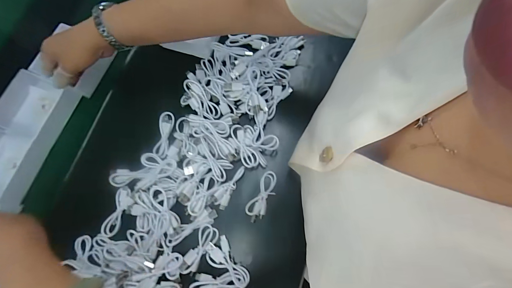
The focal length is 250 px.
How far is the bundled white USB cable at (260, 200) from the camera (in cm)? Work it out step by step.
Edges: (275, 175), (250, 221)
Actual span ≈ 7.7 cm
Span in pixels = √((275 − 250)² + (221 − 175)²) = 52 px
Depth = focal length × actual span ÷ span in pixels = 250 × 7.7 ÷ 52 = 37.0 cm
